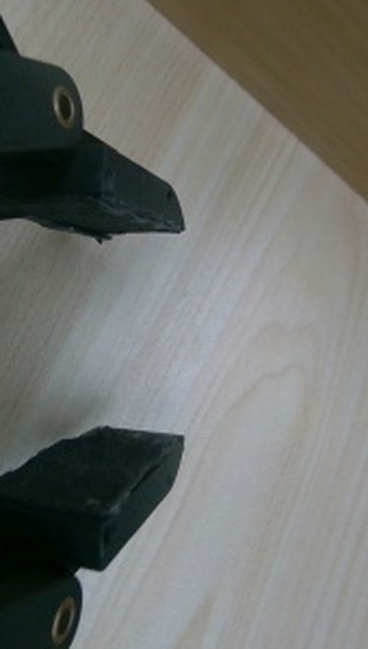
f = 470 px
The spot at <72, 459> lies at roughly 0.084 m from the camera.
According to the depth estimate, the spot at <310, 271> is 0.149 m from the camera.
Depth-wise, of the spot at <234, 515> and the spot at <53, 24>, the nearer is the spot at <53, 24>.
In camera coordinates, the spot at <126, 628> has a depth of 0.121 m.
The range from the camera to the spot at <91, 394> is 0.115 m.
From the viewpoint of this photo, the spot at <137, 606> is 0.123 m away.
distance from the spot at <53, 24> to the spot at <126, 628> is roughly 0.149 m
